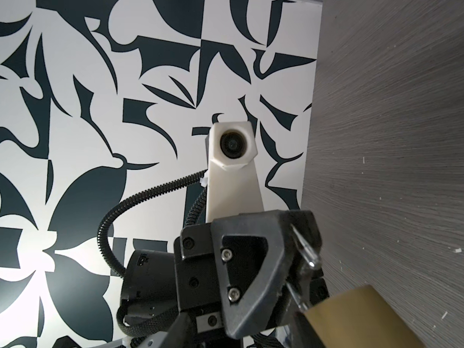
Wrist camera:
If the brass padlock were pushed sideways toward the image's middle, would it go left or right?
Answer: Left
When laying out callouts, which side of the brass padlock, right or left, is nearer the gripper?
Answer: Left
